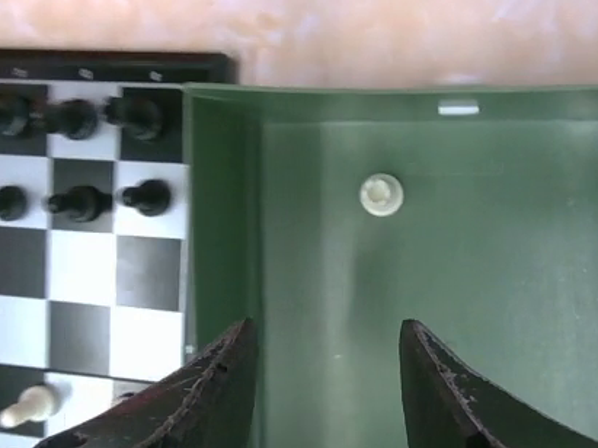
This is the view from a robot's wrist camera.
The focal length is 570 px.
> Quick sanity check: is the white pawn seen at (38, 403) closer than 9 centimetres to the end effector tips? (yes/no)
No
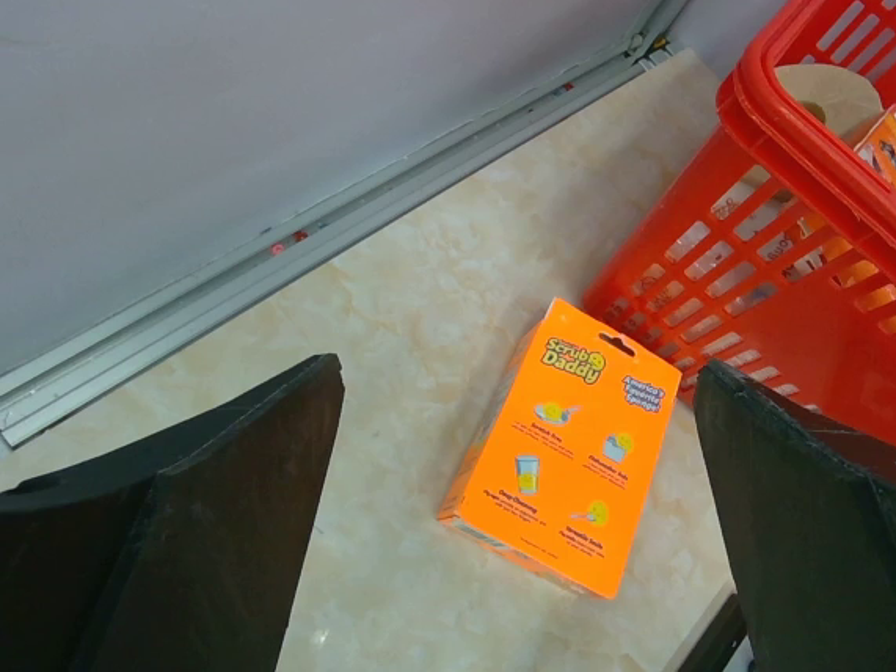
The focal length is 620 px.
> Quick sanity check: is the orange box seen at (553, 479) closer than 14 centimetres to the end effector tips? (yes/no)
No
